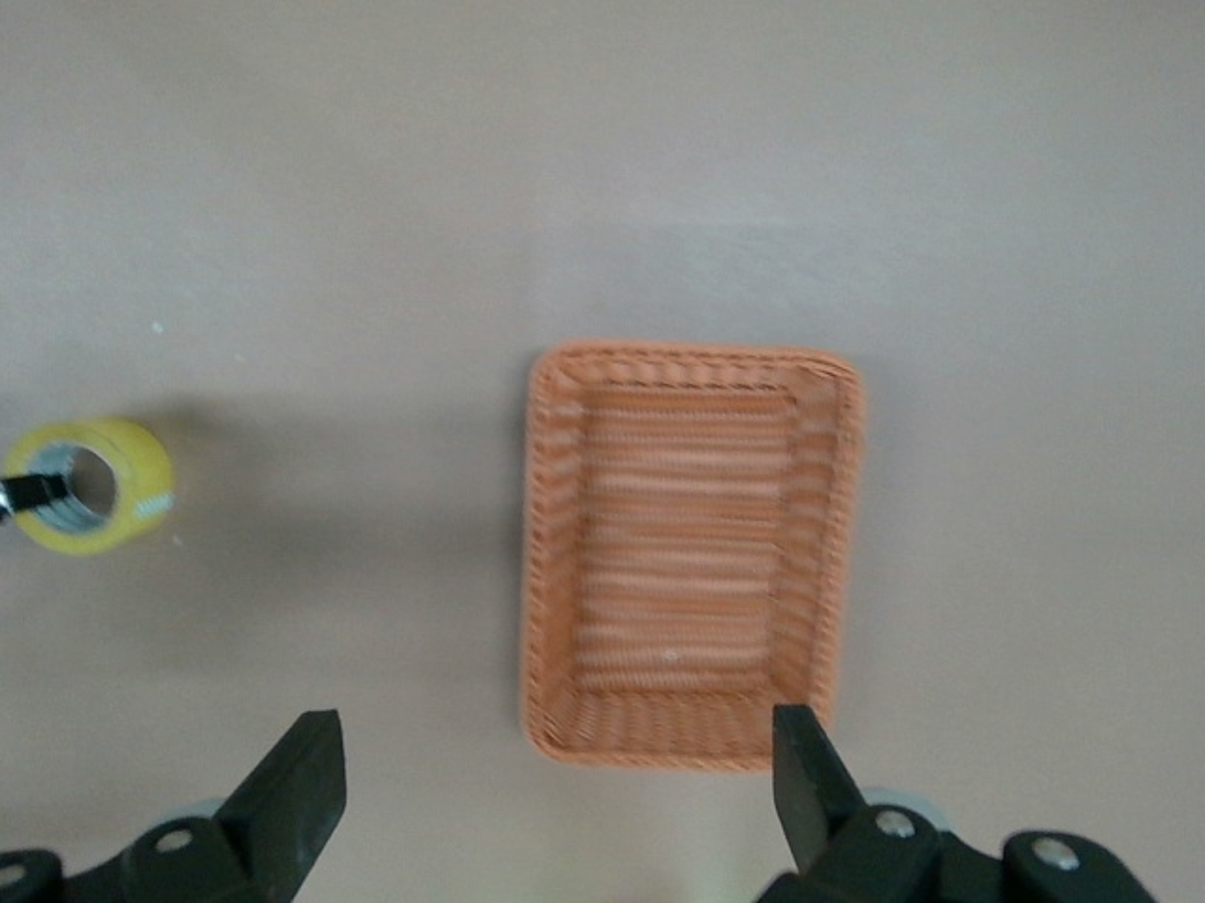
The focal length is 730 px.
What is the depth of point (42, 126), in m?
0.558
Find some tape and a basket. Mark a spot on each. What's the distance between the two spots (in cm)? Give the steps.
Tape: pixel (81, 525), depth ~ 57.5 cm
Basket: pixel (691, 469), depth ~ 59.4 cm
Gap in the image plane ~ 48.9 cm
Depth gap = 59.4 - 57.5 = 1.9 cm
Total distance = sqrt(gap in the image plane**2 + depth gap**2) = sqrt(48.9**2 + 1.9**2) = 48.9 cm
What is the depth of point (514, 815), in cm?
64.5
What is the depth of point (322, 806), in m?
0.137
